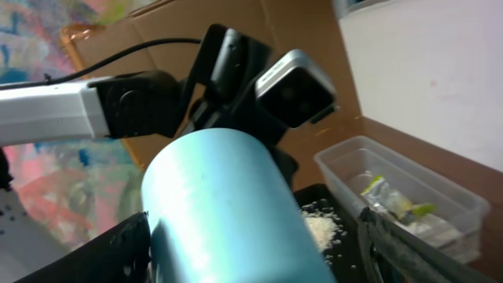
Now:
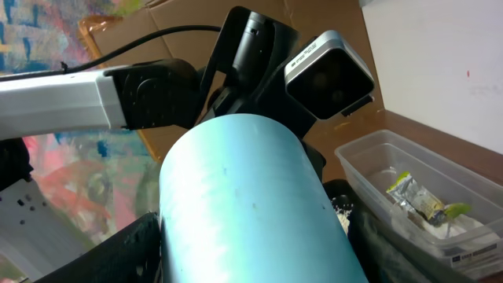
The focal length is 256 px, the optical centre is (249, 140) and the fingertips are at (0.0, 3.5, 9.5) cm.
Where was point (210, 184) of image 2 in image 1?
[192, 188]
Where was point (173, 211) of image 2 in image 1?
[159, 212]
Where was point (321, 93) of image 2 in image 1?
[289, 105]
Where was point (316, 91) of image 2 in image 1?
[285, 103]
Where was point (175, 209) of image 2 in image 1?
[160, 210]
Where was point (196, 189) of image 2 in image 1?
[180, 192]
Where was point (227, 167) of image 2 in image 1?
[206, 174]
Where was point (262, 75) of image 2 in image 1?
[239, 87]
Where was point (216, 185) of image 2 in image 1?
[196, 190]
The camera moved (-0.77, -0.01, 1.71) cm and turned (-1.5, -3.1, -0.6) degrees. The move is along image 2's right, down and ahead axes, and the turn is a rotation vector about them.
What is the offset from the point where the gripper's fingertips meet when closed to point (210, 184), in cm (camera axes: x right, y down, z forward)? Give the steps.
Match in image 1: (192, 188)
Lens distortion: small
Without the rotation = (192, 188) rotated by (1.5, 3.1, 0.6) degrees = (206, 180)
Shift in x = 206 − 210 = -4 px, too small to triangulate
Depth ≈ 8.2 cm
Right of the camera = (x − centre x) × depth / focal length = (210 − 249) × 8.2 / 256 = -1.2 cm
Down from the camera = (y − centre y) × depth / focal length = (184 − 140) × 8.2 / 256 = 1.4 cm
From the fingertips = (right, down, depth) − fingertips = (-1.2, 1.4, 8.2) − (0.0, 3.5, 9.5) = (-1.2, -2.1, -1.3) cm
Is that point where the fingertips would close? no
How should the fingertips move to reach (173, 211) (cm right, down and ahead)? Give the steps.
Match in image 1: (159, 212)
Lens distortion: small
Without the rotation = (159, 212) rotated by (1.5, 3.1, 0.6) degrees = (174, 203)
Shift in y = 203 − 211 = -8 px, too small to triangulate
Depth ≈ 8.3 cm
Right of the camera = (x − centre x) × depth / focal length = (173 − 249) × 8.3 / 256 = -2.5 cm
Down from the camera = (y − centre y) × depth / focal length = (211 − 140) × 8.3 / 256 = 2.3 cm
From the fingertips = (right, down, depth) − fingertips = (-2.5, 2.3, 8.3) − (0.0, 3.5, 9.5) = (-2.5, -1.2, -1.2) cm
Is that point where the fingertips would close? maybe
